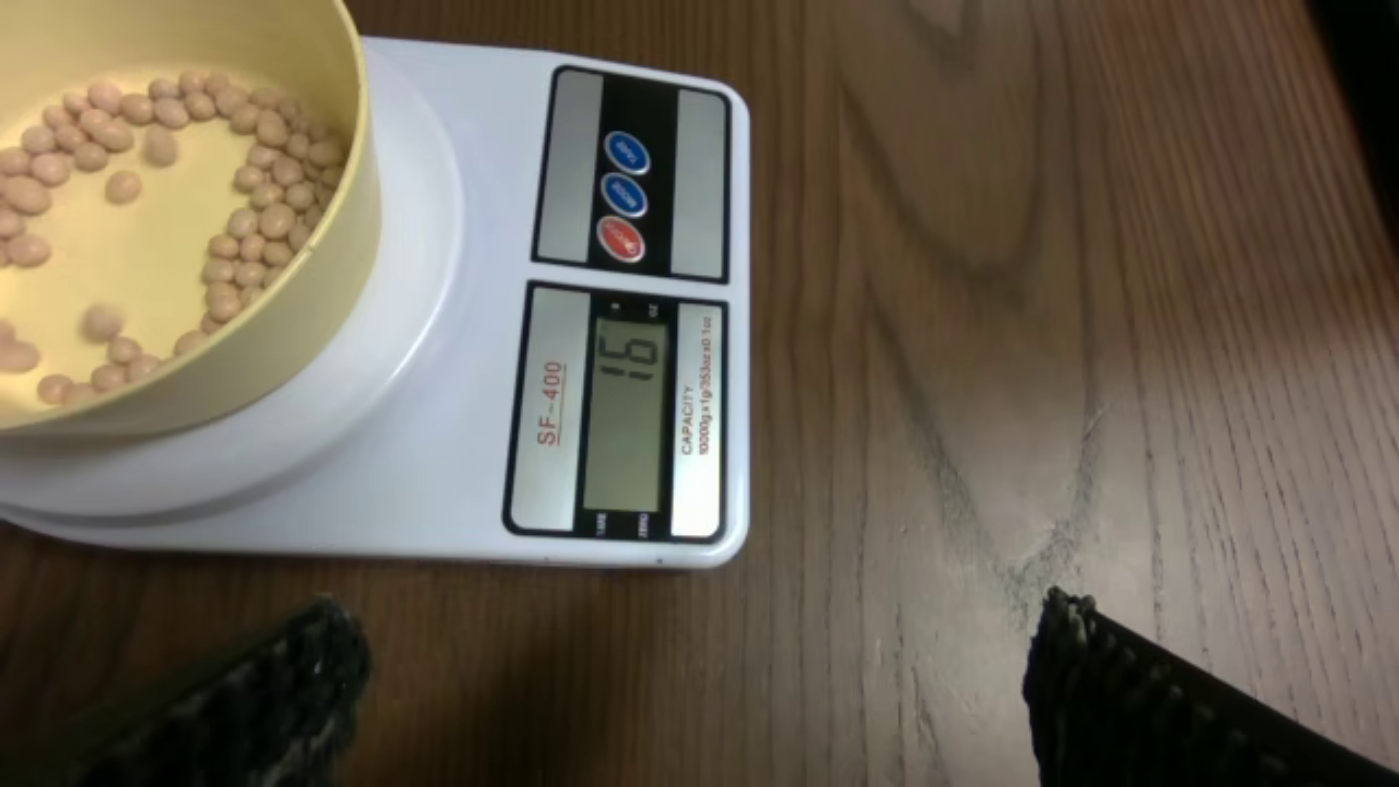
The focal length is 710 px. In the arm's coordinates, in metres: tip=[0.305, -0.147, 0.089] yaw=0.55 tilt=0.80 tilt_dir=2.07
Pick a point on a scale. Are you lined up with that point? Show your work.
Scale: pixel (508, 425)
Where the gripper would land if lowered straight down: (680, 646)
Offset right in the picture ≈ -0.045 m
Offset up in the picture ≈ 0.052 m
Picture right, in the arm's axes = (cos(yaw), sin(yaw)) = (cos(0.55), sin(0.55)) = (0.853, 0.523)
Picture up, in the arm's axes = (-sin(yaw), cos(yaw)) = (-0.523, 0.853)
Move = offset right × picture right + offset up × picture up = -0.045 × (0.853, 0.523) + 0.052 × (-0.523, 0.853) = (-0.066, 0.021) m
New position = tip + move = (0.305, -0.147) + (-0.066, 0.021) = (0.239, -0.126) m
Distance to move = √((-0.066)² + 0.021²) = 0.069 m
Lined up (within 0.02 m)? 0.069 ≥ 0.02, so no
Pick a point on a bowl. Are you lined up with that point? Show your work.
Bowl: pixel (127, 259)
Where the gripper would land if lowered straight down: (680, 646)
Offset right in the picture ≈ -0.132 m
Offset up in the picture ≈ 0.085 m
Picture right, in the arm's axes = (cos(yaw), sin(yaw)) = (cos(0.55), sin(0.55)) = (0.853, 0.523)
Picture up, in the arm's axes = (-sin(yaw), cos(yaw)) = (-0.523, 0.853)
Move = offset right × picture right + offset up × picture up = -0.132 × (0.853, 0.523) + 0.085 × (-0.523, 0.853) = (-0.157, 0.003) m
New position = tip + move = (0.305, -0.147) + (-0.157, 0.003) = (0.148, -0.144) m
Distance to move = √((-0.157)² + 0.003²) = 0.157 m
Lined up (within 0.02 m)? 0.157 ≥ 0.02, so no
